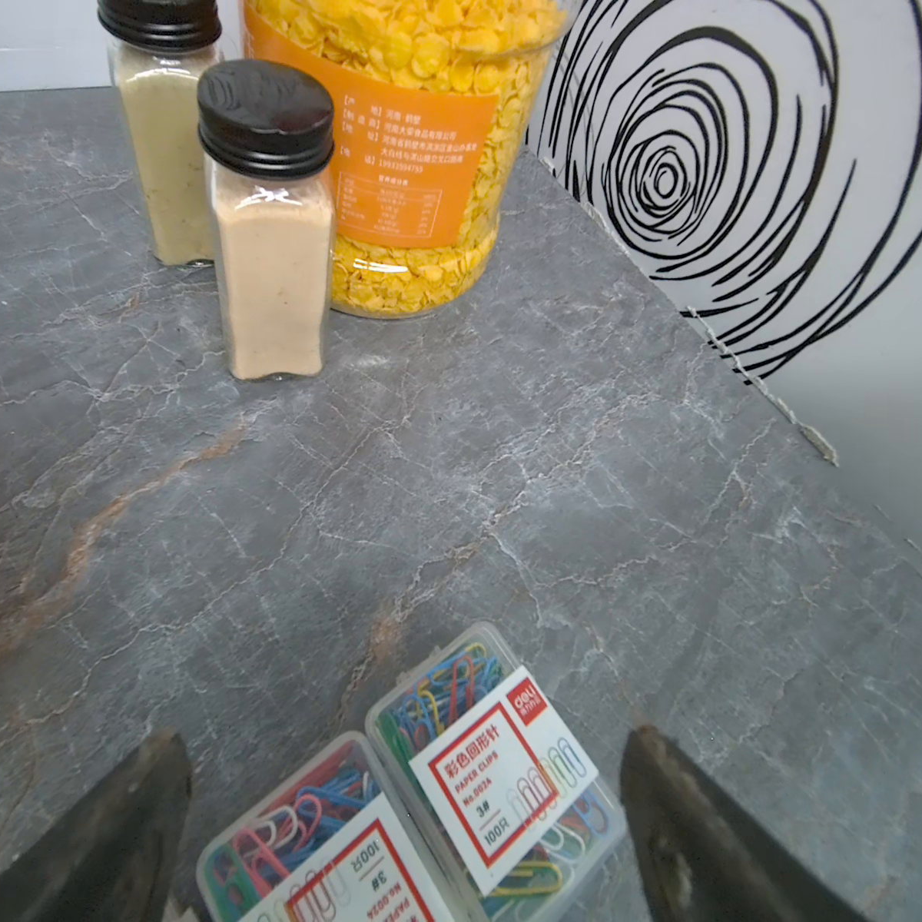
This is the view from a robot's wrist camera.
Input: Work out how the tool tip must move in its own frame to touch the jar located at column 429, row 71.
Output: right by 0.6 cm, up by 12.0 cm, forward by 15.2 cm
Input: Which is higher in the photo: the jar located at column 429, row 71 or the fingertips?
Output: the jar located at column 429, row 71
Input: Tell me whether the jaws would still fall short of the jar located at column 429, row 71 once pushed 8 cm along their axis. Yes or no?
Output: yes
